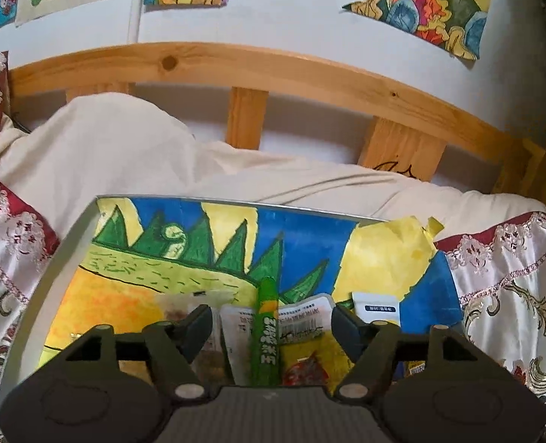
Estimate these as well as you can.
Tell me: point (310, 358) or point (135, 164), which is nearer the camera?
point (310, 358)
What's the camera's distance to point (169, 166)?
28.7 centimeters
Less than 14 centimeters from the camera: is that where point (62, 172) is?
no
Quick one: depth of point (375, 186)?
31.0 centimeters
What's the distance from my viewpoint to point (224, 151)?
32.3 centimeters
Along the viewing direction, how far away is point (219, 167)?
30.7 centimeters
